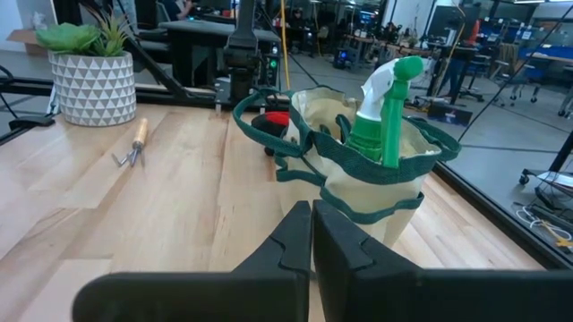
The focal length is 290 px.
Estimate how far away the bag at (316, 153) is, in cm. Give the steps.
Real size ≈ 16.8 cm
Edge pixels: (239, 126), (420, 190)
Apparent size = √((420 - 239)² + (190 - 126)²) = 192 px
Distance = focal length × real size / apparent size = 290 × 16.8 / 192 = 25.4 cm
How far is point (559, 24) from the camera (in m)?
4.834
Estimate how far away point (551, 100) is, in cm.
561.4
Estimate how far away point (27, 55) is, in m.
4.333
